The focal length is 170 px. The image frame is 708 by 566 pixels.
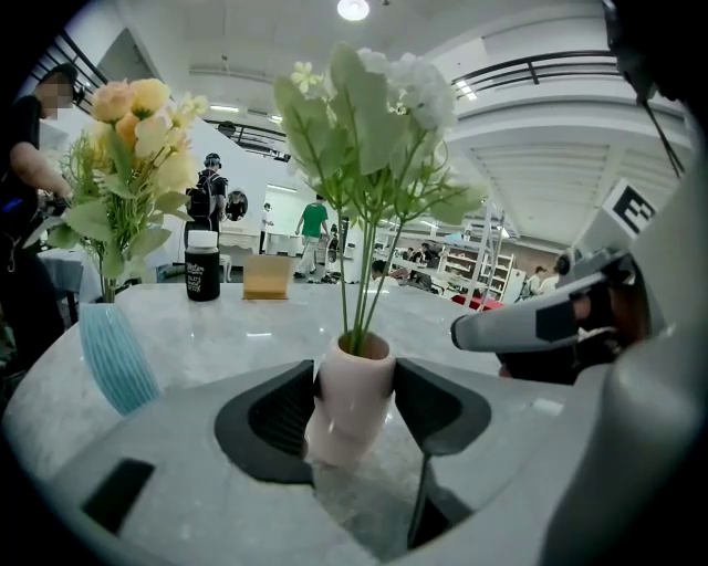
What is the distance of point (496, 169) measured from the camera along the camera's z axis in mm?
2028

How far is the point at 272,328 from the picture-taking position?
28.9cm

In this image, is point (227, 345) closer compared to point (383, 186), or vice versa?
point (383, 186)

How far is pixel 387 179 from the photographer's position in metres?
0.087

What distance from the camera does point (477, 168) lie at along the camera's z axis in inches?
79.04

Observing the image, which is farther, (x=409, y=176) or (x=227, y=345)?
(x=227, y=345)

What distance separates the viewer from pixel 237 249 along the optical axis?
8.275ft

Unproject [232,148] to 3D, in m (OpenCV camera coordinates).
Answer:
(-2.265, -2.412, 2.207)

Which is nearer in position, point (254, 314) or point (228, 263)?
point (254, 314)

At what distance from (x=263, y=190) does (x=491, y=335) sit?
3.735m

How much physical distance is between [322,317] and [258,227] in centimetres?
320.2

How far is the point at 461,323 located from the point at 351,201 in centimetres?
10.6

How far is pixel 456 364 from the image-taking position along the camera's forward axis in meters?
0.271

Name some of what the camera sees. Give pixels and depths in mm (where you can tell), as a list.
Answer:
- green stems (363, 275)
- vase (351, 399): 78 mm

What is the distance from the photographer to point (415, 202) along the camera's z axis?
0.101 metres

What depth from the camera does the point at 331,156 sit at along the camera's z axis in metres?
0.080

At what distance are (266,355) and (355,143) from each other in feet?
0.887

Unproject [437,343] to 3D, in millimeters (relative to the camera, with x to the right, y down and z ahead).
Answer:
(185, 146, 342)
